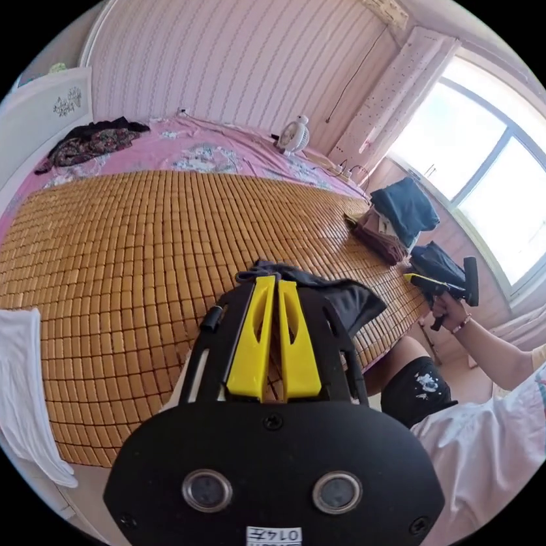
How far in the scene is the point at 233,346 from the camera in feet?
0.242

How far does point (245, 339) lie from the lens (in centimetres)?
7.8

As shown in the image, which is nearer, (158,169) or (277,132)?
(158,169)

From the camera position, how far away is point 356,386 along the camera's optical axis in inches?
2.29

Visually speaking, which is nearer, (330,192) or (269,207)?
(269,207)

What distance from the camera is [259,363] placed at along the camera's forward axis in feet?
0.223

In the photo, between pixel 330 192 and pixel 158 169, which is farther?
pixel 330 192

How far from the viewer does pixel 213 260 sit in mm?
390

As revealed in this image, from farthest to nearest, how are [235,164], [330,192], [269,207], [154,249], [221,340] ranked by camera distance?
[330,192] → [235,164] → [269,207] → [154,249] → [221,340]

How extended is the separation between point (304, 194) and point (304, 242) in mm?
329

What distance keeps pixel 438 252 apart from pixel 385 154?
4.199ft

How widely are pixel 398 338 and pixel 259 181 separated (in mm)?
760

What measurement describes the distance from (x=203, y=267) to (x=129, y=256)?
0.164 meters

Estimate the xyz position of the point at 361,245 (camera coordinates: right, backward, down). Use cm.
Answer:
(35.0, -67.7, -11.1)

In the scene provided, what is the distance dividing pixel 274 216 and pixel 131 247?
0.417m

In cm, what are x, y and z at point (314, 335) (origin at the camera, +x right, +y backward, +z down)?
(1.9, -7.9, 2.8)

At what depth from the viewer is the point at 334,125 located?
1523 millimetres

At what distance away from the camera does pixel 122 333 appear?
0.765ft

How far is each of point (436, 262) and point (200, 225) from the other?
2.904 feet

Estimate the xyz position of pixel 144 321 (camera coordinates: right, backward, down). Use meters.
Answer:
(-0.217, -0.260, 0.080)

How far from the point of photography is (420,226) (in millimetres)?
570

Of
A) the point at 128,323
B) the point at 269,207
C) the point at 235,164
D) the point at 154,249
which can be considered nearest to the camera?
the point at 128,323

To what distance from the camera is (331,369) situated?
0.211ft
